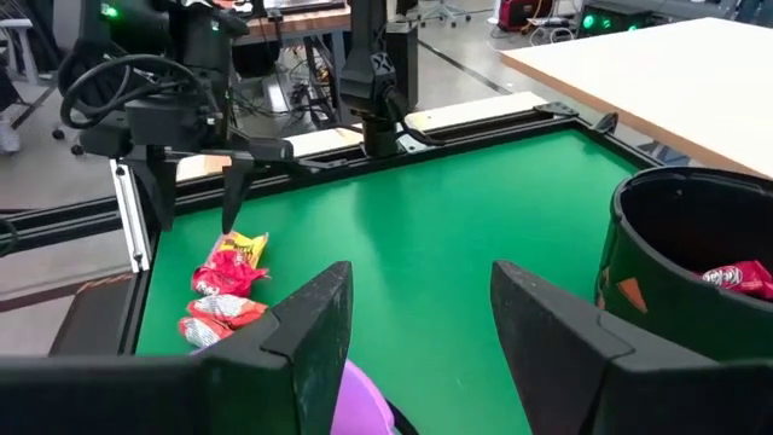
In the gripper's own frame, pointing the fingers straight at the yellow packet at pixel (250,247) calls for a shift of 18 cm to the left and 15 cm down.
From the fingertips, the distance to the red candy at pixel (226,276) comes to 39 cm.
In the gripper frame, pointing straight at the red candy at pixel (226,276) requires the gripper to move down.
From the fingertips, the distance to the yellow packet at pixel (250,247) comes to 42 cm.
